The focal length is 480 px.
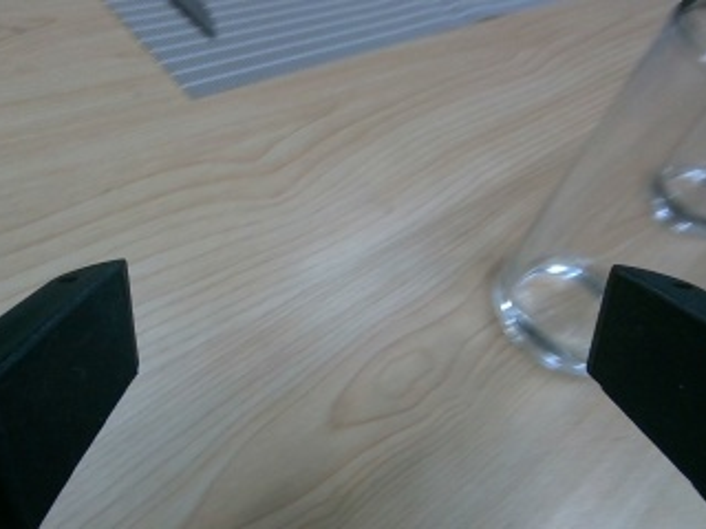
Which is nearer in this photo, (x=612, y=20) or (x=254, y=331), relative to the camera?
(x=254, y=331)

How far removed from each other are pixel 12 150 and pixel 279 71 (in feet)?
0.47

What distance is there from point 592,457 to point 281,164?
0.567 feet

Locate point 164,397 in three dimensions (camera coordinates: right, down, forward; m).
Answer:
(-0.061, 0.043, 0.150)

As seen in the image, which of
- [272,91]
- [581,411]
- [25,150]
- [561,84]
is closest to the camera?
[581,411]

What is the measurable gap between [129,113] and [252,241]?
10.2 cm

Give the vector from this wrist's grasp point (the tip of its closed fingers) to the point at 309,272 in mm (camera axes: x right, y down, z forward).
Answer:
(-19, -4, 78)

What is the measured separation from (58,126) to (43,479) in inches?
8.14

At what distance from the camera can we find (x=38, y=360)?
0.196 ft

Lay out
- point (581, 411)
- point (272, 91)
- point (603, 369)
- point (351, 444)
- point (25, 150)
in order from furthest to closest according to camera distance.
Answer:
point (272, 91) > point (25, 150) > point (581, 411) > point (351, 444) > point (603, 369)

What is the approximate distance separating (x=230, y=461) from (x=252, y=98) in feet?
0.62

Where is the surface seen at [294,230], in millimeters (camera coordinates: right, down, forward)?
(-25, -15, 204)

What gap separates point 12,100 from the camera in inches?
8.73

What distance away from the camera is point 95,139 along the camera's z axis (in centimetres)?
21.5

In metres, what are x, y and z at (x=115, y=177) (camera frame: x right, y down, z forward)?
(-0.105, -0.038, 0.203)

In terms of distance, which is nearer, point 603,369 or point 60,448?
point 60,448

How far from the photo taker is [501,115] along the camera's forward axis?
0.29 meters

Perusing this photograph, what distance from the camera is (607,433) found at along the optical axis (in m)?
0.17

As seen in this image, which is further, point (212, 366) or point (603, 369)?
point (212, 366)

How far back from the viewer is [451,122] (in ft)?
0.90

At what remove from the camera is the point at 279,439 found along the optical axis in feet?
0.49

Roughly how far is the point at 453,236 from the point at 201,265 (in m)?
0.11

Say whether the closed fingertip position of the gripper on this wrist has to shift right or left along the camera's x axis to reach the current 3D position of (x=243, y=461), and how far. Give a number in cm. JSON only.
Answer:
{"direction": "left", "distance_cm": 3.5}

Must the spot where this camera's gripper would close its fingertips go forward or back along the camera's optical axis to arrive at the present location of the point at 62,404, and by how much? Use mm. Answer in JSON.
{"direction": "back", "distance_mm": 49}

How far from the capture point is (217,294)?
0.582 feet

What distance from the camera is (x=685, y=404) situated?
75 mm

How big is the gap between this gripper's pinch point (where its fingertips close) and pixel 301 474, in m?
0.07
